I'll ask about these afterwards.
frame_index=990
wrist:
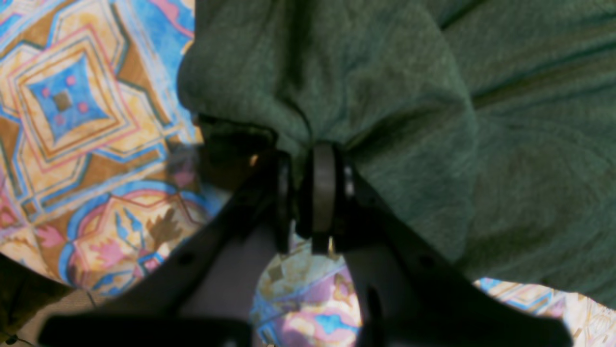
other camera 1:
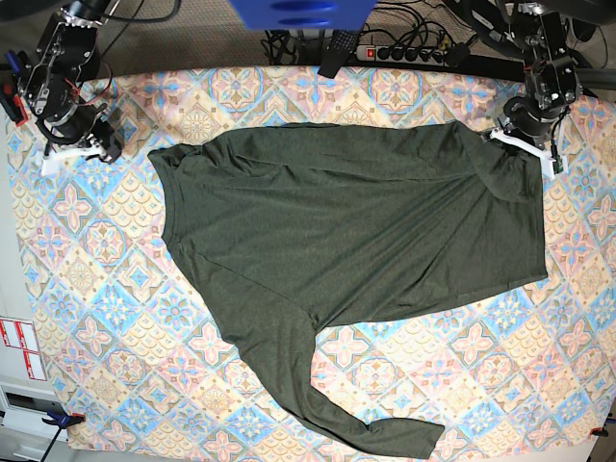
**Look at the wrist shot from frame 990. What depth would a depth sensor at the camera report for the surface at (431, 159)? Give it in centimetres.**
12.4 centimeters.

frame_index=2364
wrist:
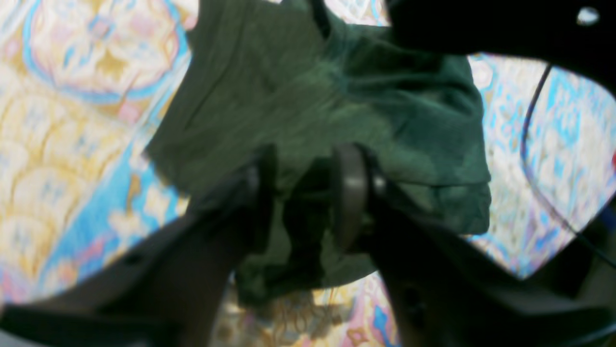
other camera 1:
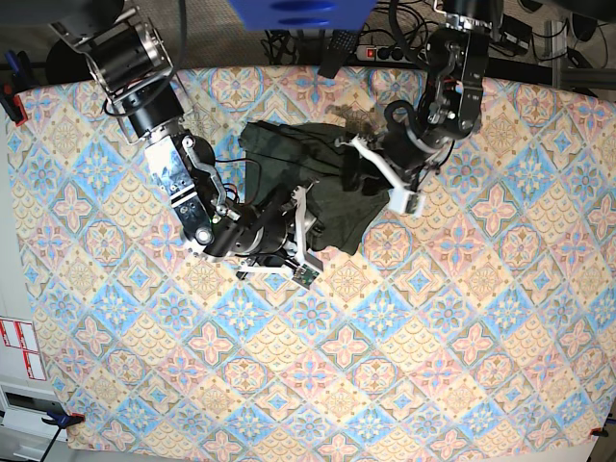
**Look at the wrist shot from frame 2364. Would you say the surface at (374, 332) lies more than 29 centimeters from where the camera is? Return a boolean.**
False

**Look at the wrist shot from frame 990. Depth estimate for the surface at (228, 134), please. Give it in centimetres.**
11.7 centimeters.

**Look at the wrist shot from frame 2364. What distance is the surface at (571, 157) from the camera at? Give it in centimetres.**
34.1 centimeters.

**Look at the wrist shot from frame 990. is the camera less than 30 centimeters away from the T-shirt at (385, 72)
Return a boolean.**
True

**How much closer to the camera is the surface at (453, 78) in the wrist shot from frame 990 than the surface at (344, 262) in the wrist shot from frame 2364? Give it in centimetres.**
5.3 centimeters.

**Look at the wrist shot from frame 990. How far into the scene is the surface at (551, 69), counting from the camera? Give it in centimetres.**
13.2 centimeters.

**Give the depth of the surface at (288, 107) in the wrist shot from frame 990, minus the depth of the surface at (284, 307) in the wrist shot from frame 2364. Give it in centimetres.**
-5.6 centimeters.

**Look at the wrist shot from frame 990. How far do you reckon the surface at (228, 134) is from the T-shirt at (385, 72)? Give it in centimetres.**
7.7 centimeters.

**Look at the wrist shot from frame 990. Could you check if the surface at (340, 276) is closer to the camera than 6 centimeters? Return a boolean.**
False

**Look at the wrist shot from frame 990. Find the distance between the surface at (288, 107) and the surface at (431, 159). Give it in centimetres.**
7.1 centimeters.

